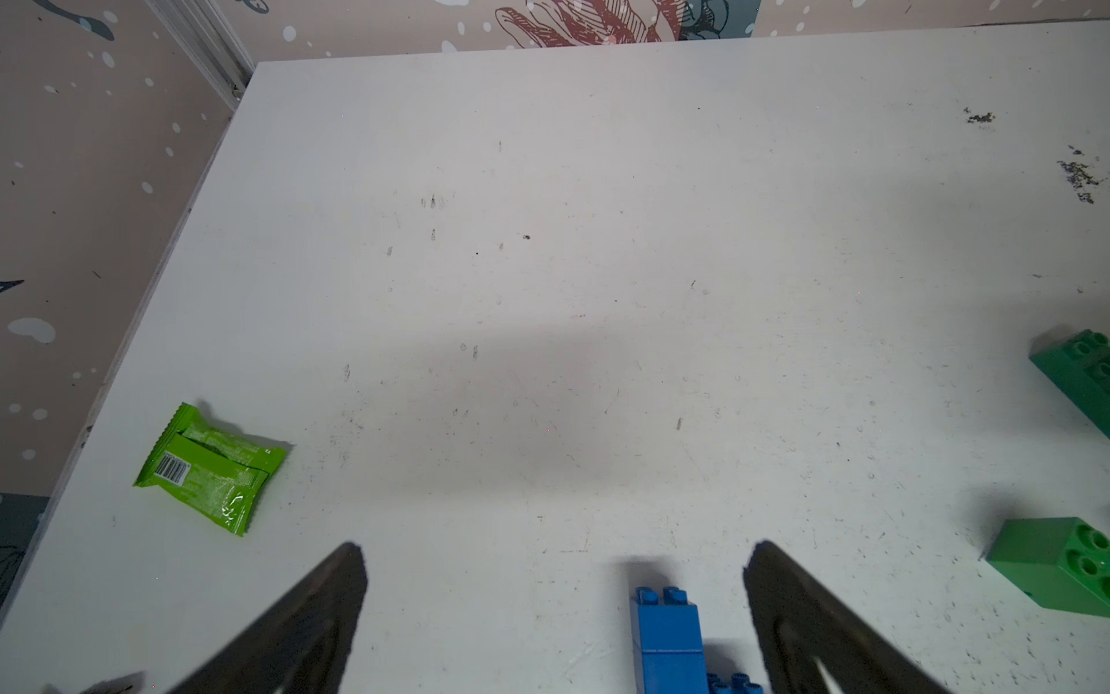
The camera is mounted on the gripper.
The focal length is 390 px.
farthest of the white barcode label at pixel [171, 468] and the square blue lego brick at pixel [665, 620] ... The white barcode label.
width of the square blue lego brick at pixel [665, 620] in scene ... 3.5cm.
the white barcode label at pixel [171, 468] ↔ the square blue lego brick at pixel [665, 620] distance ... 32.1cm.
